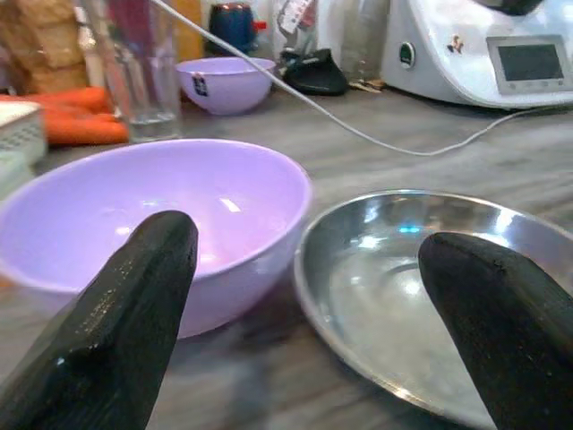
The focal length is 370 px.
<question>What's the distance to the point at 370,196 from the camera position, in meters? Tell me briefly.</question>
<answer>Maybe 0.230 meters.</answer>
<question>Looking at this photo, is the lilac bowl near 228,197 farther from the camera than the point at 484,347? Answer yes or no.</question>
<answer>yes</answer>
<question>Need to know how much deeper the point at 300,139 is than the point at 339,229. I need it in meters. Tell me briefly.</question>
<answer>Something like 0.208 meters.</answer>
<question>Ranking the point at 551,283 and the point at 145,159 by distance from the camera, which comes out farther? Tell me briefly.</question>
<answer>The point at 145,159 sits farther back.</answer>
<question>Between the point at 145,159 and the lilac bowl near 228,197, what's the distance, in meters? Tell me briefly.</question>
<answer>Just about 0.056 meters.</answer>
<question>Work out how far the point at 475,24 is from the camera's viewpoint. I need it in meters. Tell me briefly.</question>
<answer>Around 0.490 meters.</answer>
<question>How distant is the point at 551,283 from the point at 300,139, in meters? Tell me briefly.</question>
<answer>Somewhere around 0.368 meters.</answer>
